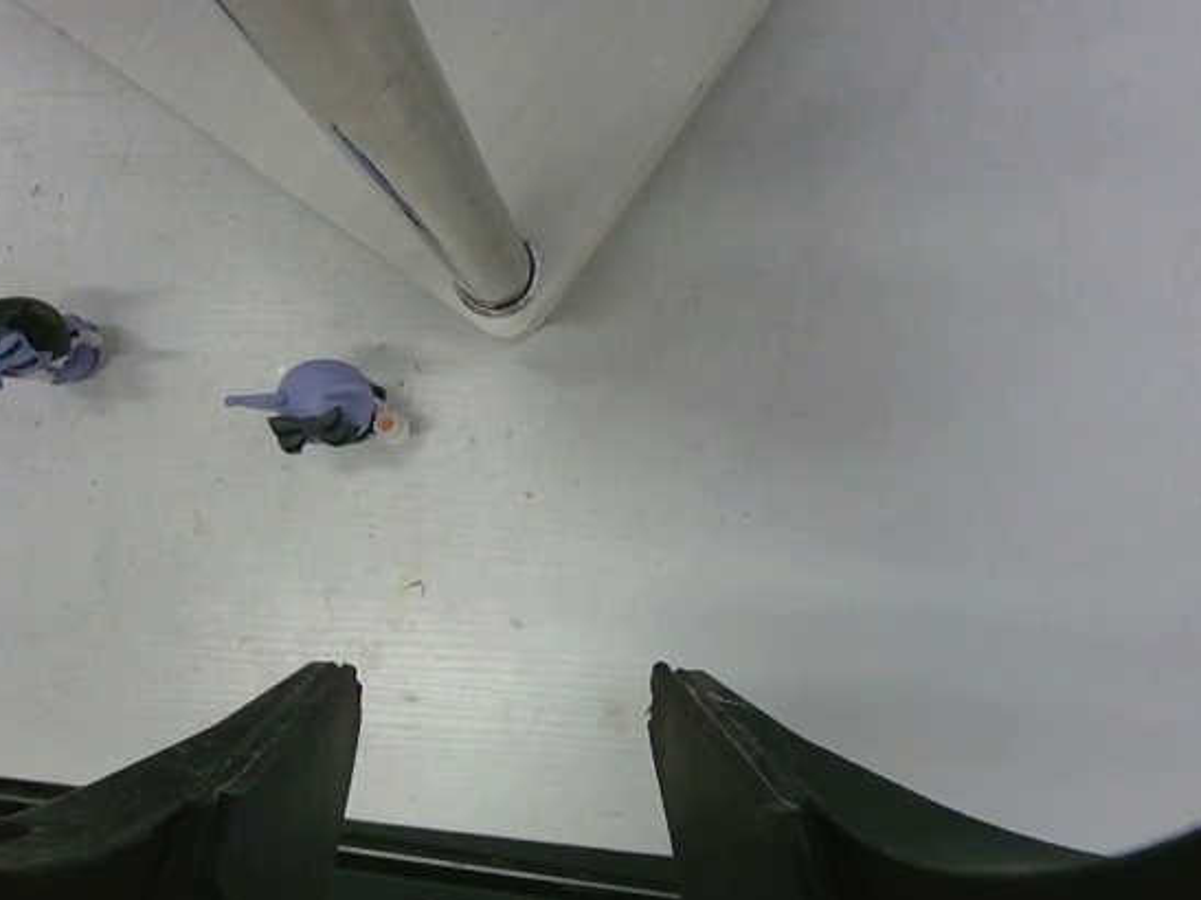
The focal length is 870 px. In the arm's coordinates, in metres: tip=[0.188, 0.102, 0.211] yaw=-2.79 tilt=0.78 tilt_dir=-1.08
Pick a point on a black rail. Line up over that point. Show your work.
Black rail: at (466, 868)
Where the gripper would land: (566, 520)
Gap right in the picture ≈ -0.042 m
Gap up in the picture ≈ -0.151 m
Picture right, in the arm's axes = (cos(yaw), sin(yaw)) = (cos(-2.79), sin(-2.79)) = (-0.939, -0.344)
Picture up, in the arm's axes = (-sin(yaw), cos(yaw)) = (0.344, -0.939)
Move = gap right · picture right + gap up · picture up = -0.042 · (-0.939, -0.344) + (-0.151) · (0.344, -0.939) = (-0.013, 0.156) m
Target = tip + move = (0.188, 0.102) + (-0.013, 0.156) = (0.175, 0.258) m
Distance to move = √((-0.013)² + 0.156²) = 0.157 m
Lined up before the move (within 0.02 m)? 0.157 ≥ 0.02, so no
